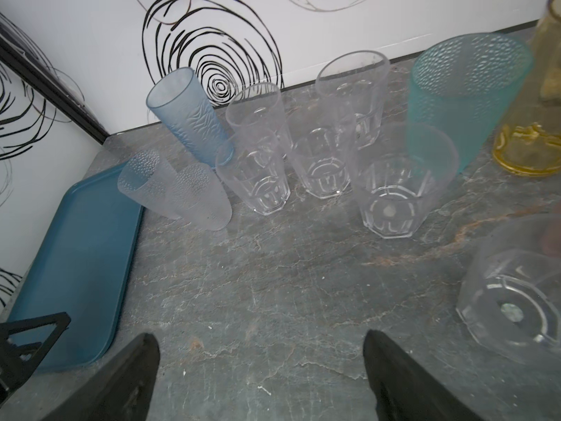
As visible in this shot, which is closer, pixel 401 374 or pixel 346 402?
pixel 401 374

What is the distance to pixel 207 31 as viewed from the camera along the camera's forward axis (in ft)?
1.460

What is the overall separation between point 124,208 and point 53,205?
0.971ft

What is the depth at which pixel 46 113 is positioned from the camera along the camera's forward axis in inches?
21.96

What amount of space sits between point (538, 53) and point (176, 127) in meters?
0.384

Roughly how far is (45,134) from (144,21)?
0.394 meters

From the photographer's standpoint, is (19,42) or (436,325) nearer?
(436,325)

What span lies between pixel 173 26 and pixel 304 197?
42.0 cm

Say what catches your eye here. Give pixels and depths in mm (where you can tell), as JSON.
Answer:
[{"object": "glasses", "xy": [317, 160]}, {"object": "table", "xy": [259, 273], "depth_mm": 298}]

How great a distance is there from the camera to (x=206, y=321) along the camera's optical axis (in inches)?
11.27

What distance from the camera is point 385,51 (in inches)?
17.25

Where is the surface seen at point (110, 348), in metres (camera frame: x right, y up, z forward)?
(-0.240, -0.181, 0.312)

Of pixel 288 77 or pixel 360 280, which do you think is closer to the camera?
pixel 360 280

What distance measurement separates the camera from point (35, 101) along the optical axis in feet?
1.763

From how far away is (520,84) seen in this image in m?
0.197

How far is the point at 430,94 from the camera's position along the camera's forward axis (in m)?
0.209

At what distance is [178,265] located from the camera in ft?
1.127

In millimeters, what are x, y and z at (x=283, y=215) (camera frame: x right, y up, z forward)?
(2, -7, 331)
